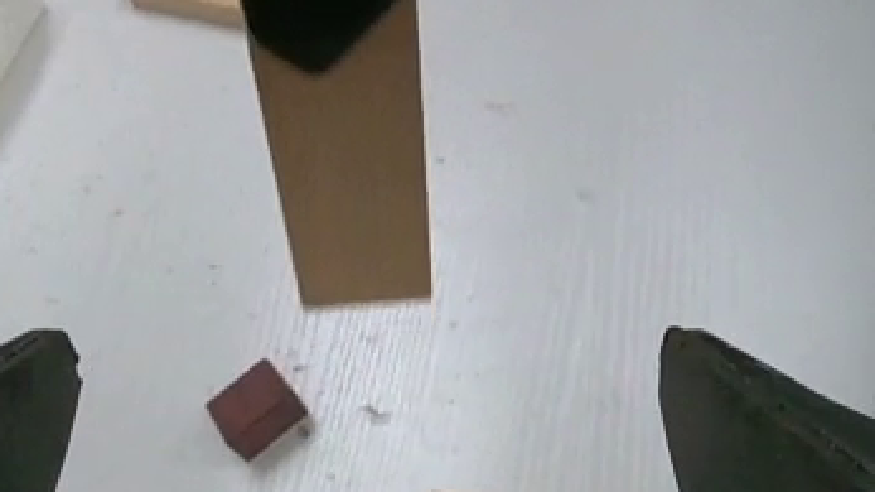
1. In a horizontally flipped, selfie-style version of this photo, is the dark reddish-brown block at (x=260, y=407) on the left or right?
Right.
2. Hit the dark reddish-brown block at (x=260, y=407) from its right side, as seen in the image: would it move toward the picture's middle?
No.
